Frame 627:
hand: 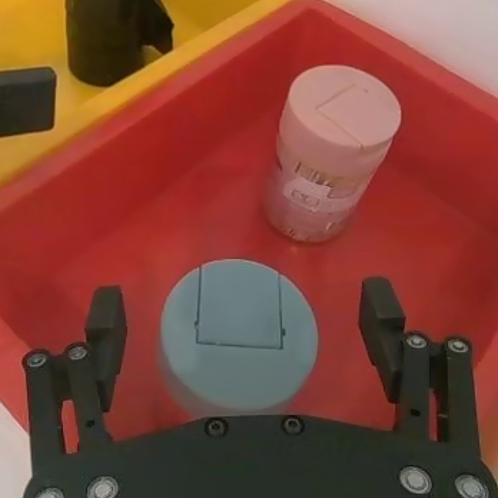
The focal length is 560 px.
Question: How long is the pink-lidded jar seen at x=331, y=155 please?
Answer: 8.7 cm

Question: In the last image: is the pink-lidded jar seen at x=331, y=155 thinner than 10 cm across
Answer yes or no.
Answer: Yes

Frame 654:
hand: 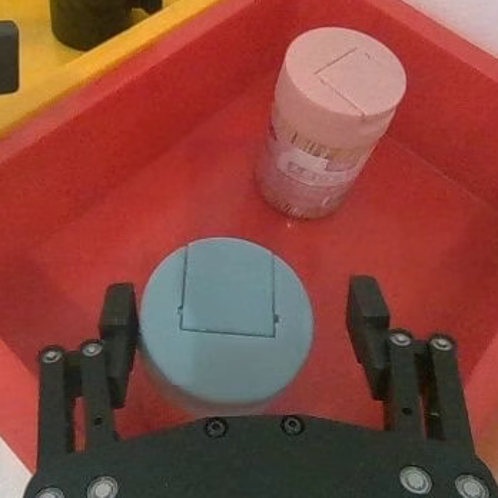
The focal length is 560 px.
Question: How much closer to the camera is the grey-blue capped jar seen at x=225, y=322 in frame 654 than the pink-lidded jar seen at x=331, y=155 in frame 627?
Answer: 7.9 cm

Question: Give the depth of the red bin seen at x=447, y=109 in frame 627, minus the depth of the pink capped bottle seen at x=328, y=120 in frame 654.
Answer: 7.0 cm

